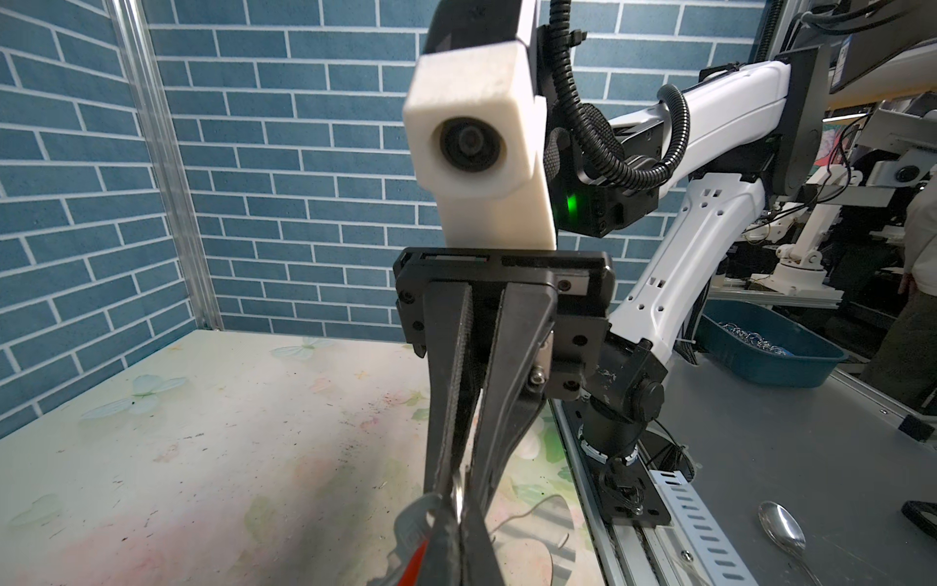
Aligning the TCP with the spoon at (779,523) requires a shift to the right.
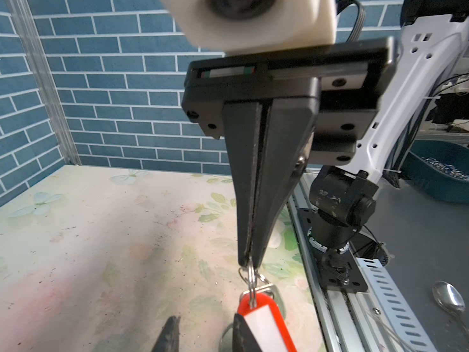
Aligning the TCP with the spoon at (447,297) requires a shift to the right.
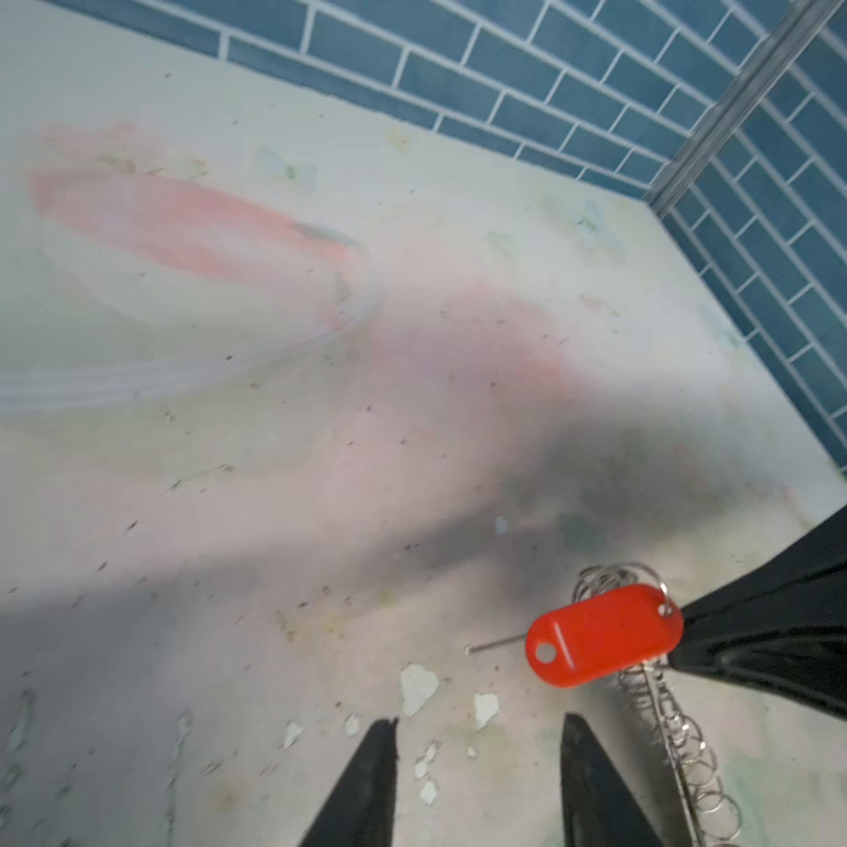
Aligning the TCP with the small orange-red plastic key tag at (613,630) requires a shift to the right.
